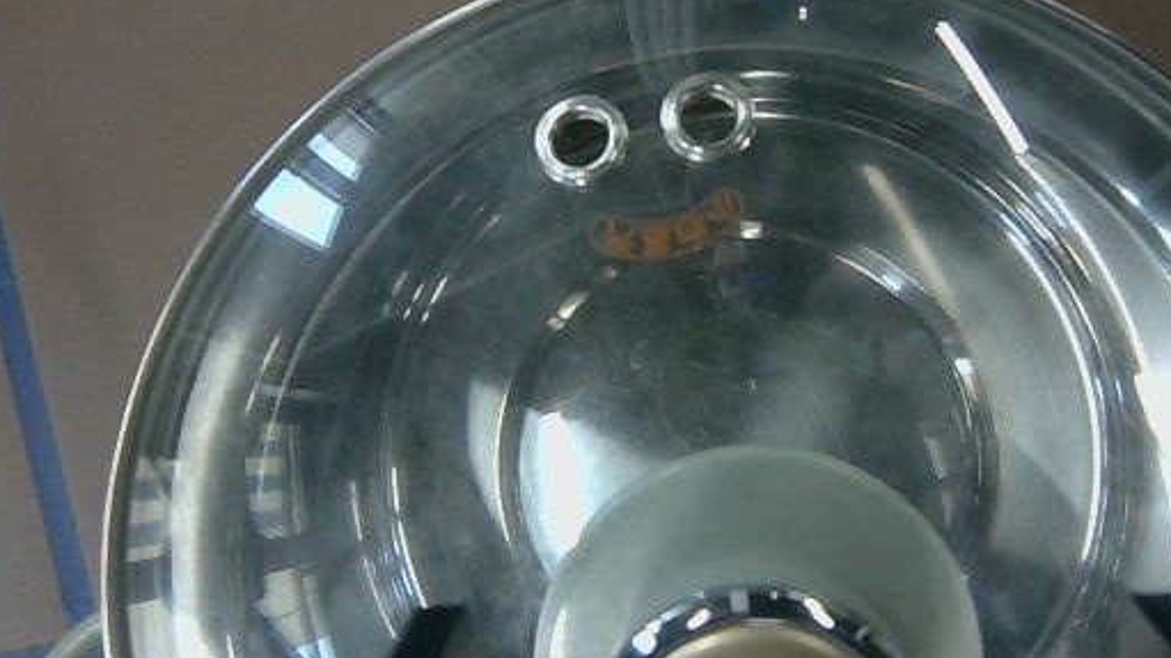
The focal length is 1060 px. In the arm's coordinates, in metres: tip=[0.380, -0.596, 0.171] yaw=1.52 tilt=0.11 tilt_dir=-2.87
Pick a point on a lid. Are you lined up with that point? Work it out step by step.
Lid: at (986, 331)
Going straight down, the gripper lands at: (789, 620)
Error right in the picture ≈ 0.053 m
Error up in the picture ≈ 0.034 m
Picture right, in the arm's axes = (cos(yaw), sin(yaw)) = (cos(1.52), sin(1.52)) = (0.051, 0.999)
Picture up, in the arm's axes = (-sin(yaw), cos(yaw)) = (-0.999, 0.051)
Move = error right · picture right + error up · picture up = 0.053 · (0.051, 0.999) + 0.034 · (-0.999, 0.051) = (-0.031, 0.055) m
New position = tip + move = (0.380, -0.596) + (-0.031, 0.055) = (0.349, -0.541) m
Distance to move = √((-0.031)² + 0.055²) = 0.063 m
Lined up (within 0.02 m)? 0.063 ≥ 0.02, so no
